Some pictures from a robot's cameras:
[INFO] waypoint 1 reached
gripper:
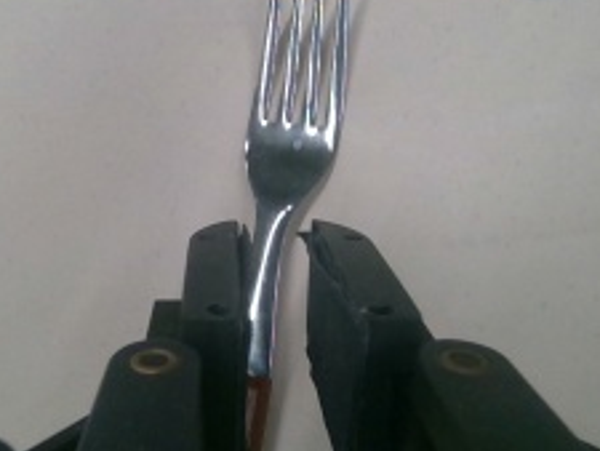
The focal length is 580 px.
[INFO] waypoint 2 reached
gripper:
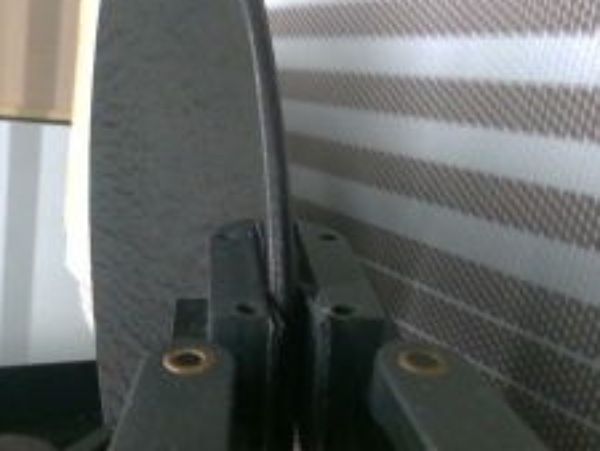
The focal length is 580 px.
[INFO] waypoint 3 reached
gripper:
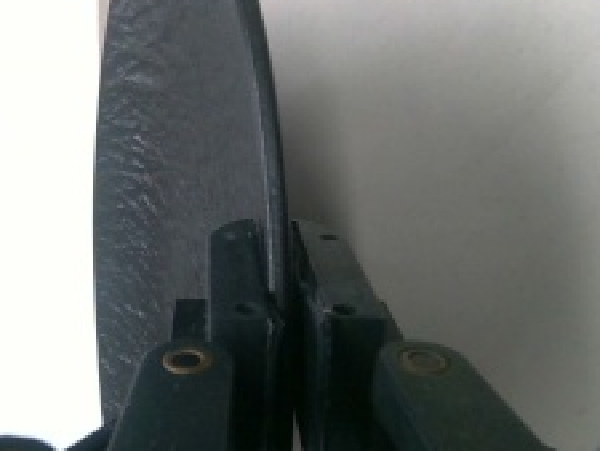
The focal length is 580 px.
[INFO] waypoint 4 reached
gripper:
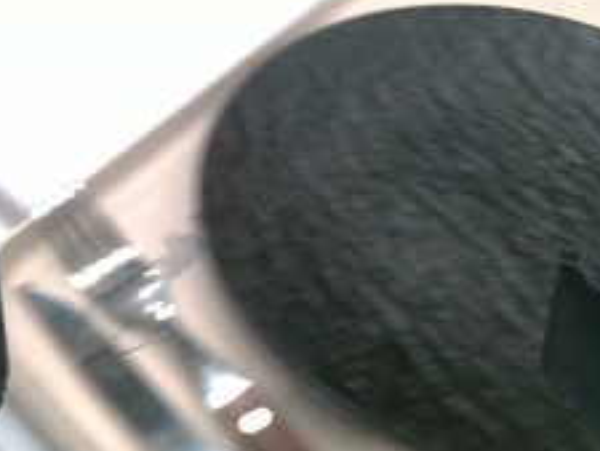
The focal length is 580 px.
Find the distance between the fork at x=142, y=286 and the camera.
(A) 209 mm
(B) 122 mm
(A) 209 mm
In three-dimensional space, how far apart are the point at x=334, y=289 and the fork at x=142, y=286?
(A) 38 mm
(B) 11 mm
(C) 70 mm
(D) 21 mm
(C) 70 mm
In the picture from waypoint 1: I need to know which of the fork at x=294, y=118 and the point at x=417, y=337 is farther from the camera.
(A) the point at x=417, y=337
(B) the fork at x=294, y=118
(B) the fork at x=294, y=118
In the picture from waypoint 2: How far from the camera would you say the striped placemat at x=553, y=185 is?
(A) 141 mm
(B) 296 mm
(A) 141 mm
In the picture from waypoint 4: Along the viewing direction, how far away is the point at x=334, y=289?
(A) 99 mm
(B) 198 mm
(B) 198 mm
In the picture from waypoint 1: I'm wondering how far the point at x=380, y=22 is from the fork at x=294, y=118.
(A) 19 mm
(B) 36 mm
(B) 36 mm
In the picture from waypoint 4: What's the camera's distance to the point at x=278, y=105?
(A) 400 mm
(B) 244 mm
(B) 244 mm
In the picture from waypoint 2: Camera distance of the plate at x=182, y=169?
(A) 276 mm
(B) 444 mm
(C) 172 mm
(C) 172 mm
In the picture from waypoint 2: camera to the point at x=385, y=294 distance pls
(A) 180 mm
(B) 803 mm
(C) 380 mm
(A) 180 mm
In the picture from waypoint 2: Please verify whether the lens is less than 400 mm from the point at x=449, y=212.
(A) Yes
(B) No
(A) Yes
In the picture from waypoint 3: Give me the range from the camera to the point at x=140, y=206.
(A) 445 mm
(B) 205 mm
(B) 205 mm
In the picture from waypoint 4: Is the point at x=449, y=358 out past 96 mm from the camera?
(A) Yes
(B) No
(A) Yes
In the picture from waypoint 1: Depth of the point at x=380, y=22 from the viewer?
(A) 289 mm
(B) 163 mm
(B) 163 mm
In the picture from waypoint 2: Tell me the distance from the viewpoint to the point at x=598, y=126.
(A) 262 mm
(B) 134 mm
(B) 134 mm
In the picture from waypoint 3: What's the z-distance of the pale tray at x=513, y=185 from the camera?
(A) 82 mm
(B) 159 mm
(B) 159 mm
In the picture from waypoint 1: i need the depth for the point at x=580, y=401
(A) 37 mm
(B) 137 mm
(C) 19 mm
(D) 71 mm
(B) 137 mm
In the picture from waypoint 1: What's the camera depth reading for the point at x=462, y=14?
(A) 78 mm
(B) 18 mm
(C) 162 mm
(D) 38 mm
(C) 162 mm
